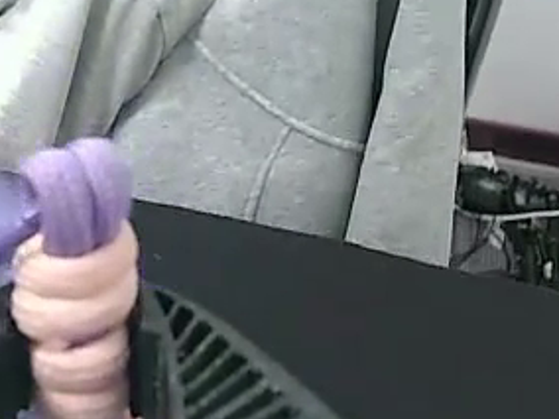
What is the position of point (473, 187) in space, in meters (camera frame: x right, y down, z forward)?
(0.387, -0.045, 1.857)

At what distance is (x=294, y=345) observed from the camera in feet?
1.378

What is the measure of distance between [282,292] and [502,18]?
160.2cm

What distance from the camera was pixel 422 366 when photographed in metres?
0.421

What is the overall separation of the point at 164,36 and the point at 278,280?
0.178 meters

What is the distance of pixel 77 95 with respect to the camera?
1.813 feet

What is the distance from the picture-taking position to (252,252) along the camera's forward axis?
0.466 m

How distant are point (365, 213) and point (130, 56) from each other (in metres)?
0.179

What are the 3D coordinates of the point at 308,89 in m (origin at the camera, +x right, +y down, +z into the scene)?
(0.017, -0.073, 0.545)

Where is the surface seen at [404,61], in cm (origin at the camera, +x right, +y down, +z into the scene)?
(7.3, -8.7, 53.4)

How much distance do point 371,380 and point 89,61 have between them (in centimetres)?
26.4

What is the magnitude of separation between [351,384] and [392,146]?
0.193 metres

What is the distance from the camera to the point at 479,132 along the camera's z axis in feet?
6.779

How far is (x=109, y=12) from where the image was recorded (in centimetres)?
52.1

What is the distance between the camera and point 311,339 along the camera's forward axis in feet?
1.391

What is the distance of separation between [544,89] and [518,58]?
3.45 inches

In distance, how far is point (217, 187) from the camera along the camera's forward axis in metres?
0.569

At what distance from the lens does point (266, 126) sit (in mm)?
555
